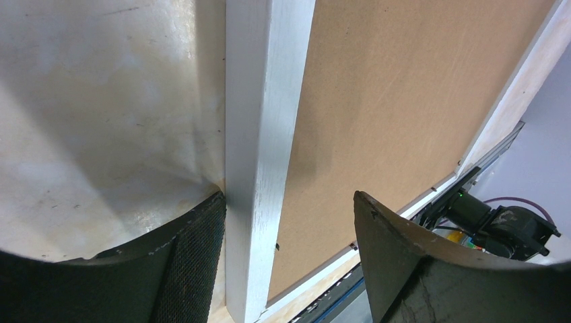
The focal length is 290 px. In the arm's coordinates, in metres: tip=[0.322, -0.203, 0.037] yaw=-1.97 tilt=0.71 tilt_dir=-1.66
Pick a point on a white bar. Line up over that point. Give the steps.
White bar: at (268, 23)
Where the gripper would land: (263, 175)
Error right in the picture ≈ -0.012 m
Error up in the picture ≈ 0.086 m
Picture right, in the arm's axes = (cos(yaw), sin(yaw)) = (cos(-1.97), sin(-1.97)) = (-0.389, -0.921)
Picture up, in the arm's axes = (-sin(yaw), cos(yaw)) = (0.921, -0.389)
Move = error right * picture right + error up * picture up = -0.012 * (-0.389, -0.921) + 0.086 * (0.921, -0.389) = (0.084, -0.022) m
Goal = tip + move = (0.322, -0.203) + (0.084, -0.022) = (0.406, -0.225) m
Length of the move = sqrt(0.084^2 + (-0.022)^2) = 0.087 m
Lined up to begin with (within 0.02 m)? 0.087 >= 0.02, so no
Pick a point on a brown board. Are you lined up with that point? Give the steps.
Brown board: at (413, 60)
Where the gripper would land: (263, 175)
Error right in the picture ≈ 0.096 m
Error up in the picture ≈ 0.050 m
Picture right, in the arm's axes = (cos(yaw), sin(yaw)) = (cos(-1.97), sin(-1.97)) = (-0.389, -0.921)
Picture up, in the arm's axes = (-sin(yaw), cos(yaw)) = (0.921, -0.389)
Move = error right * picture right + error up * picture up = 0.096 * (-0.389, -0.921) + 0.050 * (0.921, -0.389) = (0.009, -0.108) m
Goal = tip + move = (0.322, -0.203) + (0.009, -0.108) = (0.331, -0.311) m
Length of the move = sqrt(0.009^2 + (-0.108)^2) = 0.108 m
Lined up (within 0.02 m)? 0.108 >= 0.02, so no
